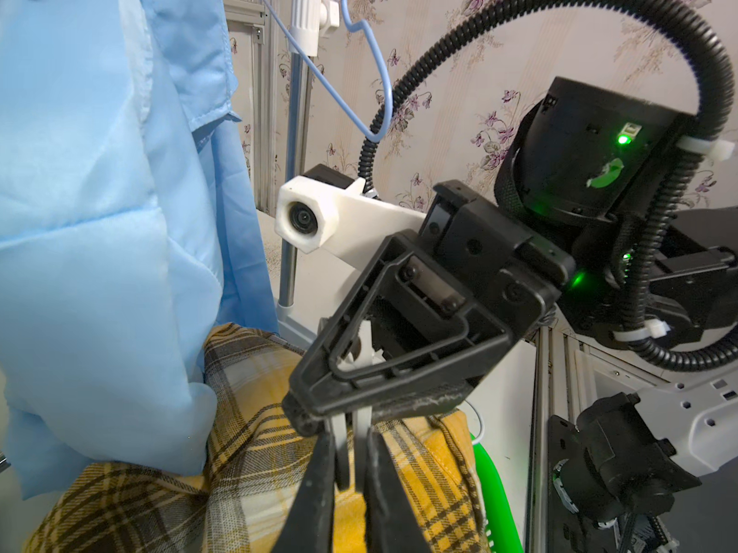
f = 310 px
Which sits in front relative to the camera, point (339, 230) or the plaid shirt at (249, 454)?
point (339, 230)
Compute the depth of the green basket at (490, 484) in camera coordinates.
11.8 inches
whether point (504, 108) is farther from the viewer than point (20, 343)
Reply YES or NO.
YES
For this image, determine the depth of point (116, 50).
3.5 inches
